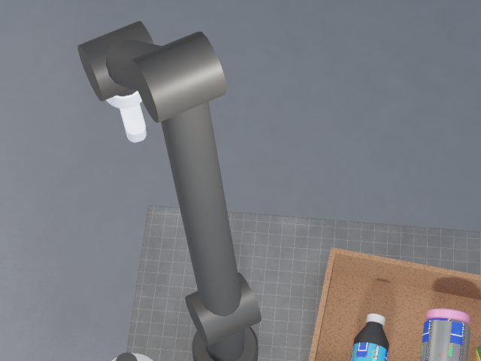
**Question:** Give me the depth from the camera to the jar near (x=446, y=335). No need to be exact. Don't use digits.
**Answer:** one hundred eighty-six centimetres

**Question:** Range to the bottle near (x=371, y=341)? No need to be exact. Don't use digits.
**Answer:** one hundred eighty-nine centimetres

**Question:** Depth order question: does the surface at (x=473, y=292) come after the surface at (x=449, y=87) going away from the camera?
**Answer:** no

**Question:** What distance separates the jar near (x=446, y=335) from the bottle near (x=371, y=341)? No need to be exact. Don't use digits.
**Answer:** twelve centimetres

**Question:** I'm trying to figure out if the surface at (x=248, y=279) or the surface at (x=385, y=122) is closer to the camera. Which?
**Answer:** the surface at (x=248, y=279)

